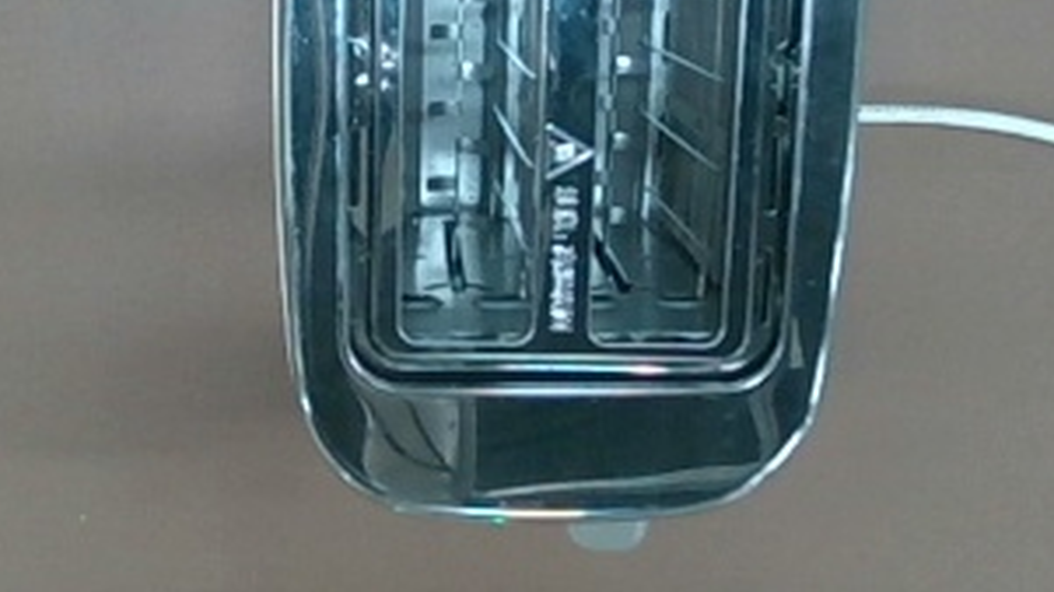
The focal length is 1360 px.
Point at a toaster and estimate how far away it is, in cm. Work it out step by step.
Position in the image: (579, 40)
Edges: (279, 52), (857, 69)
Apparent size = √((857 − 279)² + (69 − 52)²) = 578 px
True size ≈ 15.4 cm
Depth = focal length × true size / apparent size = 1360 × 15.4 / 578 = 36.2 cm
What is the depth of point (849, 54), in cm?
36.0
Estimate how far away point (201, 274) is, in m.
0.558
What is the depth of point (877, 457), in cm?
57.1
